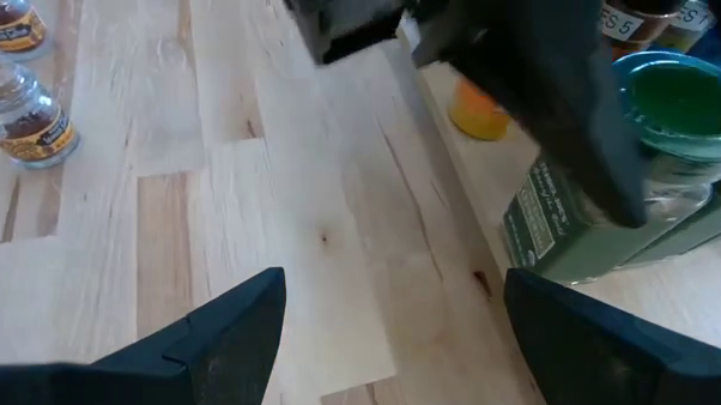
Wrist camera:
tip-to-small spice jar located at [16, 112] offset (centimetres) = 20.8 left, then 3.5 up, then 13.1 forward
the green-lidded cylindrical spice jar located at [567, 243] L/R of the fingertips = right
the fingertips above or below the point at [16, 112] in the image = below
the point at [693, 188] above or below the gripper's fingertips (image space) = above
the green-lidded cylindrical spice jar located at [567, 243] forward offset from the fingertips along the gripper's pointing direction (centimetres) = 4.9
